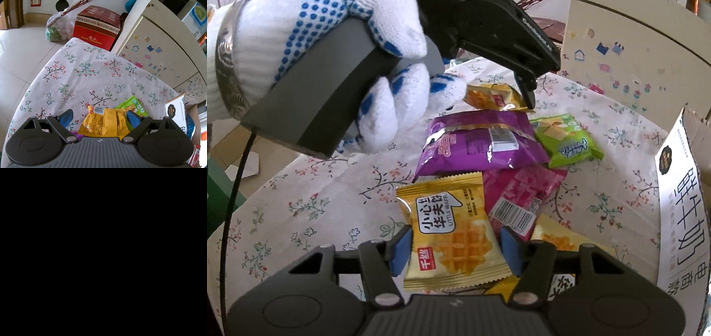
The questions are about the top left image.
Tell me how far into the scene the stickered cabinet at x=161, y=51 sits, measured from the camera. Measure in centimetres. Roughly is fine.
21 centimetres
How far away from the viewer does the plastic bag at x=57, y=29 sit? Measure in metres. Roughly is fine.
0.51 metres
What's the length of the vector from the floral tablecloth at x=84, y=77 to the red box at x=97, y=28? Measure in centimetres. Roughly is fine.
30 centimetres
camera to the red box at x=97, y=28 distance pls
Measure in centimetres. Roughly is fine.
37 centimetres
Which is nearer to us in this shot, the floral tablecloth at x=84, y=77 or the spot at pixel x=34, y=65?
the floral tablecloth at x=84, y=77
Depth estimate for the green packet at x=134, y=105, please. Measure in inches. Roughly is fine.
8 inches
